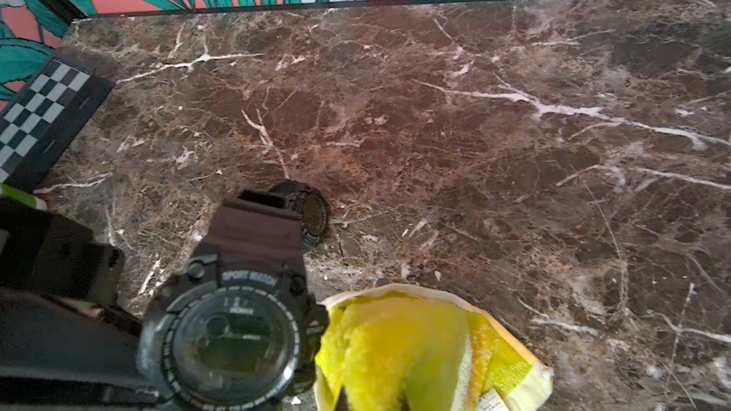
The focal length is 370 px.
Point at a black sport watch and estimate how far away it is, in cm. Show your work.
Location: (236, 319)
Endpoints: (182, 272), (314, 368)
Size in the image = √((314 - 182)² + (368 - 272)²) = 163 px
Actual size ≈ 4.7 cm
Depth = focal length · actual size / size in the image = 370 · 4.7 / 163 = 10.7 cm
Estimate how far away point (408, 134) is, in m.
0.412
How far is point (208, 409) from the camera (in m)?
0.109
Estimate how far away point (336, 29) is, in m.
0.508
